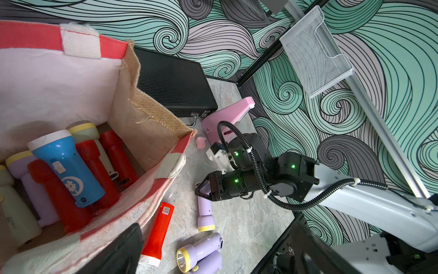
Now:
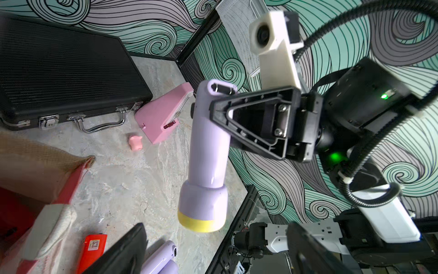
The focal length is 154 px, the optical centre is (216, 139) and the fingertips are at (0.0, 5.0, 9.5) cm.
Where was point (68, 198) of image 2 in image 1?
[182, 151]
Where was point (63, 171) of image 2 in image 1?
[177, 136]
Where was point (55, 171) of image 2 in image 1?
[171, 136]
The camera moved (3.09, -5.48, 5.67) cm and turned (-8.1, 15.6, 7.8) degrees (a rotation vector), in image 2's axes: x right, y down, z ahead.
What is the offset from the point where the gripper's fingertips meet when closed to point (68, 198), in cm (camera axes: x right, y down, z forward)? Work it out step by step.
In image 1: (182, 151)
Lens distortion: small
With the camera's turn undone = (182, 151) rotated by (8.1, -15.6, -7.8) degrees = (135, 137)
Disparity in x = 135 − 68 = 67 px
Pixels from centre = 135 − 216 = -81 px
Depth = (focal length × move right − pixels from centre × move ahead) / disparity = (154 × 3.09 − (-81) × 5.67) / 67 = (475.86 − (-459.27)) / 67 = 935.13 / 67 = 14.0 cm
Right of the camera ≈ -13.5 cm
Down from the camera ≈ 5.0 cm
Offset = (right, down, depth) − fingertips = (-13.5, 5.0, 14.0) − (0.0, 5.0, 9.5) = (-13.5, 0.0, 4.5) cm
Between the fingers? no
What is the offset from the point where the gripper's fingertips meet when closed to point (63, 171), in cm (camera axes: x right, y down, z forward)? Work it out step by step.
In image 1: (177, 136)
Lens distortion: small
With the camera's turn undone = (177, 136) rotated by (8.1, -15.6, -7.8) degrees = (125, 121)
Disparity in x = 125 − 63 = 62 px
Pixels from centre = 125 − 216 = -91 px
Depth = (focal length × move right − pixels from centre × move ahead) / disparity = (154 × 3.09 − (-91) × 5.67) / 62 = (475.86 − (-515.97)) / 62 = 991.83 / 62 = 16.0 cm
Right of the camera ≈ -16.0 cm
Down from the camera ≈ 3.0 cm
Offset = (right, down, depth) − fingertips = (-16.0, 3.0, 16.0) − (0.0, 5.0, 9.5) = (-16.0, -2.0, 6.5) cm
Between the fingers? no
